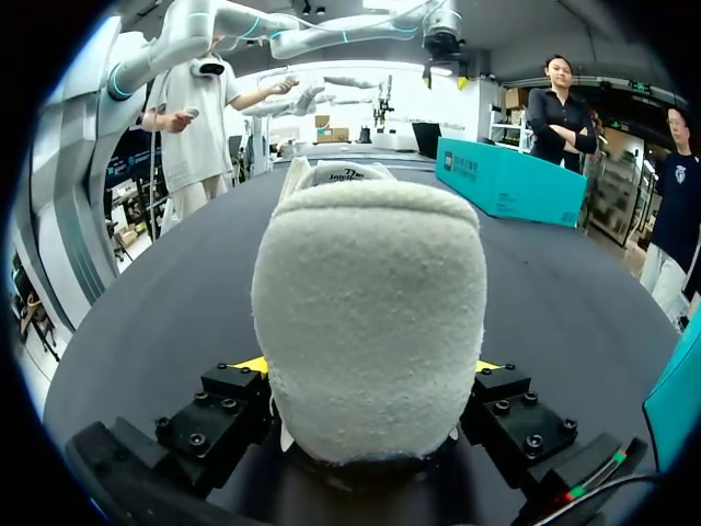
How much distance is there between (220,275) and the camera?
220mm

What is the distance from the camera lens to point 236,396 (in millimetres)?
62

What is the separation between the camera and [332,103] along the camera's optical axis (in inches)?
76.48

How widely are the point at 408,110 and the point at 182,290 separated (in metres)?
4.328

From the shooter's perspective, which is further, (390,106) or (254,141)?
(254,141)

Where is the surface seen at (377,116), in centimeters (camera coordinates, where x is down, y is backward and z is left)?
(-137.5, -173.9, -8.6)

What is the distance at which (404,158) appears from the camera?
3.962 feet

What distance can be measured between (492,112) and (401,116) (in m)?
2.051

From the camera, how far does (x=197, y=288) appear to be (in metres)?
0.198

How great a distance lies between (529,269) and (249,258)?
351 millimetres

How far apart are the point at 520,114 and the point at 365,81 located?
3548 mm

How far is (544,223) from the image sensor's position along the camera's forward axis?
0.403m

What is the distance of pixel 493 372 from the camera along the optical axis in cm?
7.5

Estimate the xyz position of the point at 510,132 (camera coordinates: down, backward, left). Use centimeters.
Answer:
(-267.7, -323.8, -278.2)

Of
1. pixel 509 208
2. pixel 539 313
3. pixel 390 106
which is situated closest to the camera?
pixel 539 313

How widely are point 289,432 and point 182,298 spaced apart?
0.211m

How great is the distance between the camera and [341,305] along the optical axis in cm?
5.2

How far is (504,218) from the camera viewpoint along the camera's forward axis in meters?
0.393

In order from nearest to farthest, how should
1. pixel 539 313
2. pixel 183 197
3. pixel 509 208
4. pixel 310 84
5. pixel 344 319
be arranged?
pixel 344 319
pixel 539 313
pixel 509 208
pixel 183 197
pixel 310 84

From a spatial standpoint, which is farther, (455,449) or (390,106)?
(390,106)

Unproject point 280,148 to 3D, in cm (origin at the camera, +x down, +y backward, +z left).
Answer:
(-224.4, -362.0, 160.3)

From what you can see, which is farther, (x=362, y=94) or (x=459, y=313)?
(x=362, y=94)

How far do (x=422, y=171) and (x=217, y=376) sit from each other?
0.868 m
